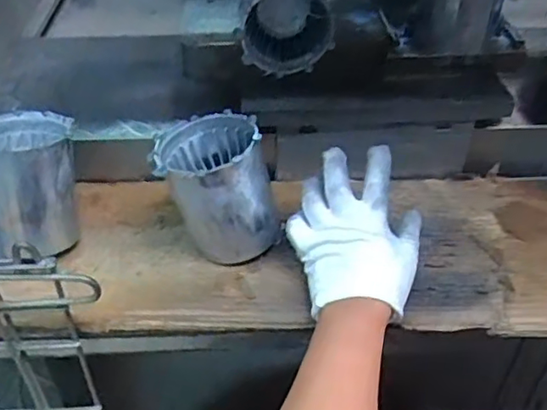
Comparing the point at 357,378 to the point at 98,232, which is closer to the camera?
the point at 357,378

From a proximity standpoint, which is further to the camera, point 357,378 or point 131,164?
point 131,164

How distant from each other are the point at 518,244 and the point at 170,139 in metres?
0.34

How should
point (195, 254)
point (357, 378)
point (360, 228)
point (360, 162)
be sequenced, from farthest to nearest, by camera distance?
point (360, 162)
point (195, 254)
point (360, 228)
point (357, 378)

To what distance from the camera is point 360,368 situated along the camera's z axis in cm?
43.8

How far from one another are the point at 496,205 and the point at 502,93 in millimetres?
117

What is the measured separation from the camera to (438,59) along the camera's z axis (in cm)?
63.4

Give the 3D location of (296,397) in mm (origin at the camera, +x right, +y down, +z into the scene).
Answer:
(15, 128, 401)

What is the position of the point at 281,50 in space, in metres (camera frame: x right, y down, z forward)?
(0.009, -0.163, 0.633)

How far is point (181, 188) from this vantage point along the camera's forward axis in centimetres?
52.1

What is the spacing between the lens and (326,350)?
445mm

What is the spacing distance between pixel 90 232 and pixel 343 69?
30.9cm

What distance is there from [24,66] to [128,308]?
13.97 inches

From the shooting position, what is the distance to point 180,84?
0.66 m

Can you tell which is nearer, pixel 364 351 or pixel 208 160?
pixel 364 351

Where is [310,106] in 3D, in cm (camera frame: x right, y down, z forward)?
(3.8, -9.9, 60.7)

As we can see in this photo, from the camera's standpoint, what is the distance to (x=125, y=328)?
522 mm

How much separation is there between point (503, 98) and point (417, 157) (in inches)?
4.19

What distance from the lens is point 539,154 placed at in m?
0.70

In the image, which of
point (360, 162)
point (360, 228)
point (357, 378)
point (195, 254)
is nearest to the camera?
point (357, 378)

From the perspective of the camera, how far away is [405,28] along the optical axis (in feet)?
2.11

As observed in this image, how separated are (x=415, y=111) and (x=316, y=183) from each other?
0.14 meters

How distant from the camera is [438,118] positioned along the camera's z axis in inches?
24.25
